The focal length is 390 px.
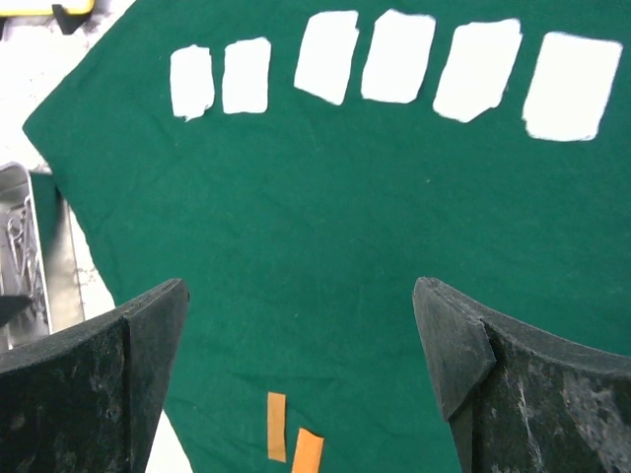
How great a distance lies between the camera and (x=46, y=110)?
1.488 feet

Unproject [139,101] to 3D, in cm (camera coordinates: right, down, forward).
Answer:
(-19.3, -14.8, 41.8)

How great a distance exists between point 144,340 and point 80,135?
16.97 inches

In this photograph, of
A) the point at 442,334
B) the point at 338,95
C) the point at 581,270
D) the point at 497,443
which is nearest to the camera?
the point at 497,443

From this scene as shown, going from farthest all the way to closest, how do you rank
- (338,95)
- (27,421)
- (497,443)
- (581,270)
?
(338,95) → (581,270) → (497,443) → (27,421)

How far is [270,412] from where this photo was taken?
1.202ft

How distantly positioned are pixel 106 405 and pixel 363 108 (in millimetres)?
298

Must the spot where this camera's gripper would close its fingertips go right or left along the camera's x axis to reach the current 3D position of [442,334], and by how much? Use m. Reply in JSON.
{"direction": "right", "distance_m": 0.045}

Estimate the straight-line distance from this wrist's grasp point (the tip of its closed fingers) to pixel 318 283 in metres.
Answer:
0.201

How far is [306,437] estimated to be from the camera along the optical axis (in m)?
0.353

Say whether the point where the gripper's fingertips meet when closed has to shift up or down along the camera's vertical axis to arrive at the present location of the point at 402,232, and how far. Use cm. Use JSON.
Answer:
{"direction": "up", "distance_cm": 2.3}

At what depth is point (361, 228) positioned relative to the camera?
33.4 cm

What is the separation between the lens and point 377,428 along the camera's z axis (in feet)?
1.084

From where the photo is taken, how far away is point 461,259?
1.002 feet

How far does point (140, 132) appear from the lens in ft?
1.374

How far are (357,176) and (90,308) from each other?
351 millimetres

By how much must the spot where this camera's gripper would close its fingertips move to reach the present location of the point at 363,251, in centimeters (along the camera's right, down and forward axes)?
(4.6, -0.7, 18.5)

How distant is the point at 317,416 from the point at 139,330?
0.927ft

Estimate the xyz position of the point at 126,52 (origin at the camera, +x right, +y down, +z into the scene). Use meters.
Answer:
(-0.208, -0.203, 0.419)

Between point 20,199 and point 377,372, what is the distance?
1.618 ft

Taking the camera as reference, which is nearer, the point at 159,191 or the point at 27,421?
the point at 27,421

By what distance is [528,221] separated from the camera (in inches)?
11.35

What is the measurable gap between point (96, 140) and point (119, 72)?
0.081 metres

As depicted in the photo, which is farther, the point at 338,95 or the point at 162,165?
the point at 162,165

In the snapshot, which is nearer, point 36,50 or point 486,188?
point 486,188

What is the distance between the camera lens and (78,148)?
17.63 inches

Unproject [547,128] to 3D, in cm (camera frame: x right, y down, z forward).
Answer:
(16.9, -8.1, 28.2)
